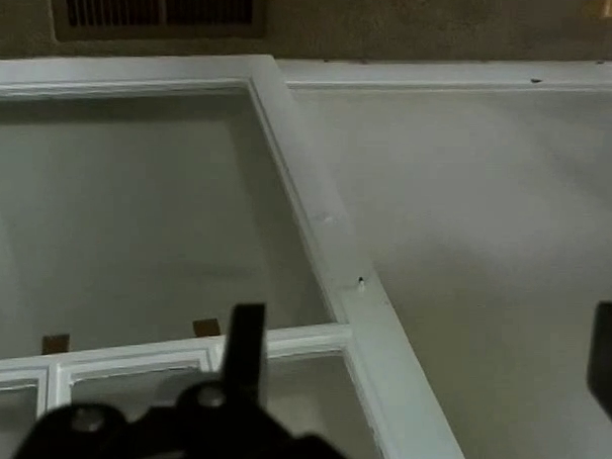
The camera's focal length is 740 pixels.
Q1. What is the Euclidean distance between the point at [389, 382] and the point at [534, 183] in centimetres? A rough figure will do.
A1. 51 cm

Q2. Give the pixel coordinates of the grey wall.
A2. [534, 237]

